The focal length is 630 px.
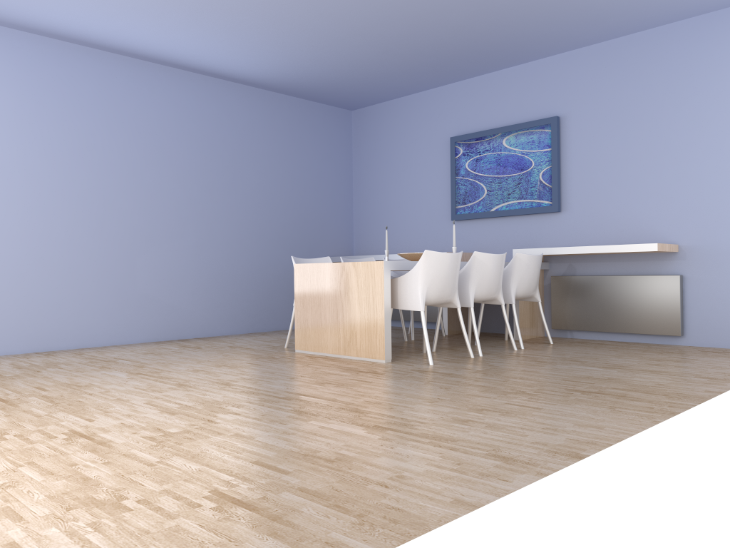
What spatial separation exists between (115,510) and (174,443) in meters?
0.68

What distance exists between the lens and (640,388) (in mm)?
3369

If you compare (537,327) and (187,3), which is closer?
(187,3)

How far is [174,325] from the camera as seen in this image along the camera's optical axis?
6249mm

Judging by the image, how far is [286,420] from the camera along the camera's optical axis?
2.73 m

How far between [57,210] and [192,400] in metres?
3.14

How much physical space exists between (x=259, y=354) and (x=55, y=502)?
327 cm

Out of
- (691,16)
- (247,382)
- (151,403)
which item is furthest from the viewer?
(691,16)

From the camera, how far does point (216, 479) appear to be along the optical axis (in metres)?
1.95

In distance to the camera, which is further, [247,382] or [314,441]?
[247,382]

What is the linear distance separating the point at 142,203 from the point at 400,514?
16.6ft

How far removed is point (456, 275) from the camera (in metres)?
4.62

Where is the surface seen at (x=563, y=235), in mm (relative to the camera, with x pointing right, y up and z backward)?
(1885, 369, -6001)

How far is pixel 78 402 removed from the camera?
318 cm

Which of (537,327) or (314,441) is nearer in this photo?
(314,441)

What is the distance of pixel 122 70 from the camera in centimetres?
590

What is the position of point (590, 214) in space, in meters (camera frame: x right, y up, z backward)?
(2.07, 0.55, -5.81)

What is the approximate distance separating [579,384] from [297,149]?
482 centimetres

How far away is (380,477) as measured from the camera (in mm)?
1948

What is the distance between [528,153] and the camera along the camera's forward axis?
20.3ft

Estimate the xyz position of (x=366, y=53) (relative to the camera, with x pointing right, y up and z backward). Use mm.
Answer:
(17, 2068, -5926)

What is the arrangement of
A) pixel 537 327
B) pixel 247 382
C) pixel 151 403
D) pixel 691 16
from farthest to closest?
1. pixel 537 327
2. pixel 691 16
3. pixel 247 382
4. pixel 151 403

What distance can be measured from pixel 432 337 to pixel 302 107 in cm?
320
